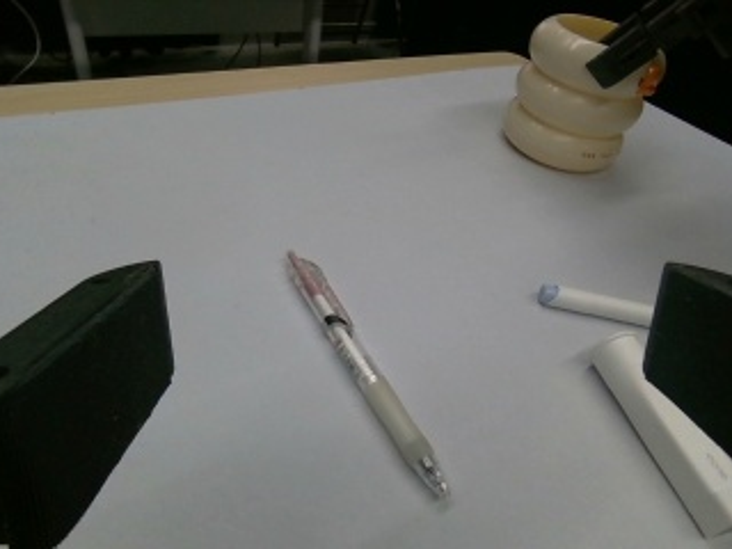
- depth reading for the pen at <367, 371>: 22 centimetres.
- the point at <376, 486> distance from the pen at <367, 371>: 5 centimetres.
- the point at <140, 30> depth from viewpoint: 152 centimetres.
